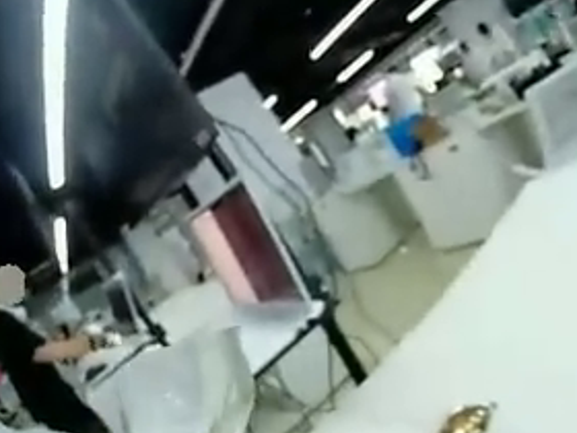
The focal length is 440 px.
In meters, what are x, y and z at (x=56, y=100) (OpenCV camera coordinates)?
(-1.561, -0.861, 2.649)

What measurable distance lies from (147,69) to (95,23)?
147 mm

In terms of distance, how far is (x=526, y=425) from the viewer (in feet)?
1.18

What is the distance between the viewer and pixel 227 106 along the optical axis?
482.8 cm

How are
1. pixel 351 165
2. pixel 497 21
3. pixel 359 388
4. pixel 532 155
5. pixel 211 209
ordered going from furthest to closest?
pixel 497 21
pixel 351 165
pixel 532 155
pixel 211 209
pixel 359 388

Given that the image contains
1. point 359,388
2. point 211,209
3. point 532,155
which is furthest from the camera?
point 532,155

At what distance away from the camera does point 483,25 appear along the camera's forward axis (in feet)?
14.20

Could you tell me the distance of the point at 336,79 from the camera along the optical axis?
5.51 metres

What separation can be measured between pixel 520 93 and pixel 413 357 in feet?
7.27

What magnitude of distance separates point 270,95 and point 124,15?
5.07m

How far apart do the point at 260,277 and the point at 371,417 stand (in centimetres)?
34.0

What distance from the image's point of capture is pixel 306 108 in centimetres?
563.2

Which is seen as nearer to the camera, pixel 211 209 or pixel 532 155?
pixel 211 209

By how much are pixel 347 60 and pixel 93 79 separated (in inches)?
201.24

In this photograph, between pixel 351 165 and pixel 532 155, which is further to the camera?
pixel 351 165

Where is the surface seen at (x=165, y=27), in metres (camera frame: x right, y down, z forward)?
(-0.974, -1.674, 3.446)

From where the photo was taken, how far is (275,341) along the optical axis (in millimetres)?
689

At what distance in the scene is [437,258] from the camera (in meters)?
3.09

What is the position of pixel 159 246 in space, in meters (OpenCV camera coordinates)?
(-1.430, 0.330, 4.689)

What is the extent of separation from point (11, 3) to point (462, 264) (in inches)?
126.11

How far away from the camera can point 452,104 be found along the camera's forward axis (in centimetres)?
427.1

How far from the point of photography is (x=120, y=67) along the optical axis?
1.970 ft

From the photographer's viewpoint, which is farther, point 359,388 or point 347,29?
point 347,29
